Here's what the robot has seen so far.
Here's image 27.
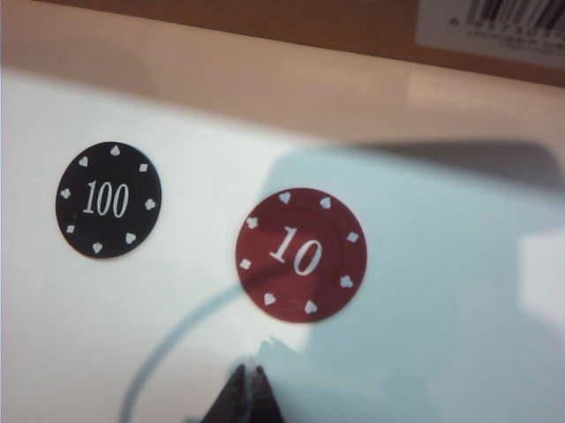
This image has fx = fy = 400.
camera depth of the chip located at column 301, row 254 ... 115 mm.
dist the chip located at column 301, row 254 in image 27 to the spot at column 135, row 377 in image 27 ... 65 mm.
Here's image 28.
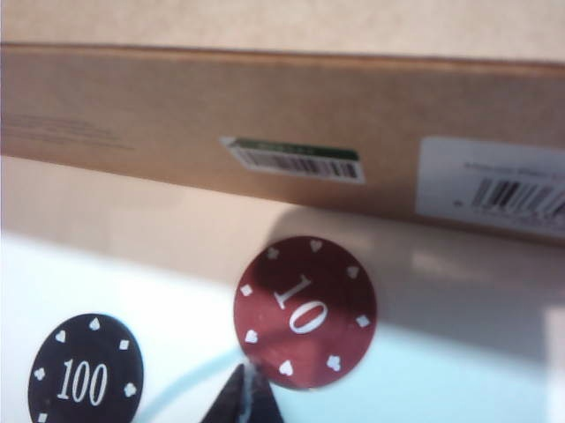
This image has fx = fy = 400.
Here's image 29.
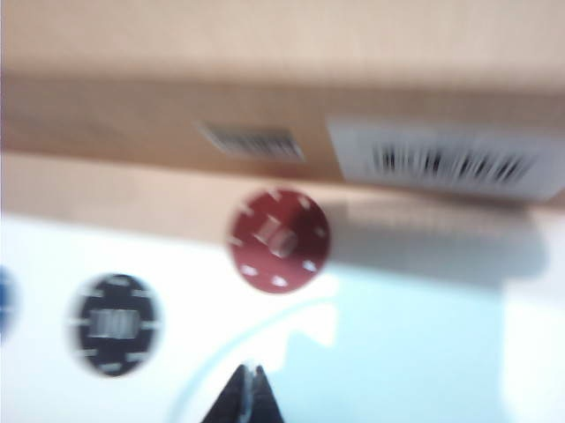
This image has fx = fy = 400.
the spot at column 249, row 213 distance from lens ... 148 mm.
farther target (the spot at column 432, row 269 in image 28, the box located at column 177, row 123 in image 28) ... The spot at column 432, row 269 in image 28.
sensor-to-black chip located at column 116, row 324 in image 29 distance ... 154 mm.
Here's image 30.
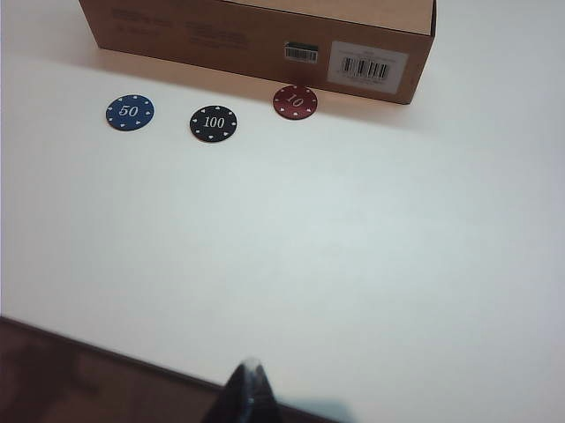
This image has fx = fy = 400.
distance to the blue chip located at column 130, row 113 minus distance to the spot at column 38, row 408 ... 110 mm.
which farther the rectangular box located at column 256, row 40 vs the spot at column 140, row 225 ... The rectangular box located at column 256, row 40.
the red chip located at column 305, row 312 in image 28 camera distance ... 105 mm.
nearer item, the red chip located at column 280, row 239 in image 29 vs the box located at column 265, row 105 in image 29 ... The box.
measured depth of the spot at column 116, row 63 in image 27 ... 138 mm.
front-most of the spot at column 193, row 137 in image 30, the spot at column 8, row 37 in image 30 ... The spot at column 193, row 137 in image 30.
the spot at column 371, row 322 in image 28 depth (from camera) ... 100 mm.
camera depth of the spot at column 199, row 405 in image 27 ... 119 mm.
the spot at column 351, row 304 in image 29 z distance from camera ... 134 mm.
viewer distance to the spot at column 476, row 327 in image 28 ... 94 mm.
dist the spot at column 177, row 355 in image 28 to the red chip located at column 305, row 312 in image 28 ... 39 mm.
